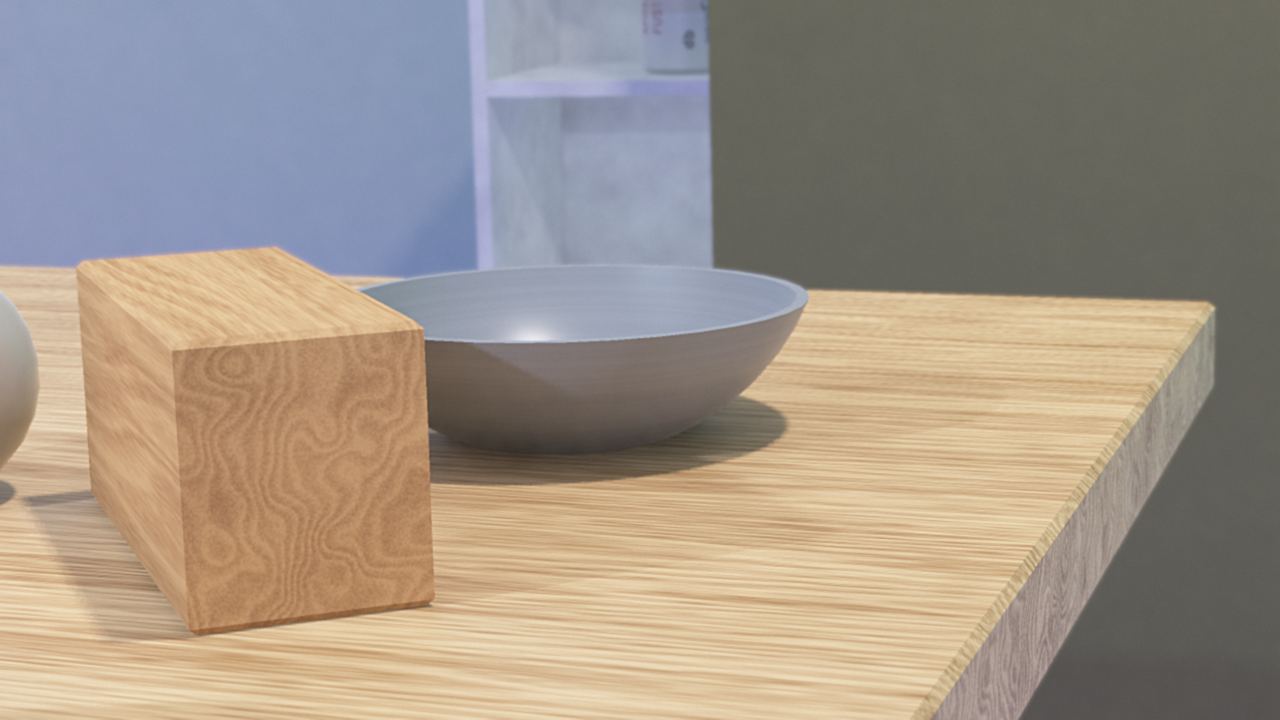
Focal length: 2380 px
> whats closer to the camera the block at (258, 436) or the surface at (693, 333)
the block at (258, 436)
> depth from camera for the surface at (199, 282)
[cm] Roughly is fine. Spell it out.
fifty centimetres
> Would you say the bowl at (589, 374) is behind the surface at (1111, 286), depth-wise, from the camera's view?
no
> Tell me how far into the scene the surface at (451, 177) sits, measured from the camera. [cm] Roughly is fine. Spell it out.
three hundred twenty-two centimetres
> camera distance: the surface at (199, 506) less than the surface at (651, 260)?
yes
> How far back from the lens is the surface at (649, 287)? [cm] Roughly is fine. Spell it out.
sixty-five centimetres
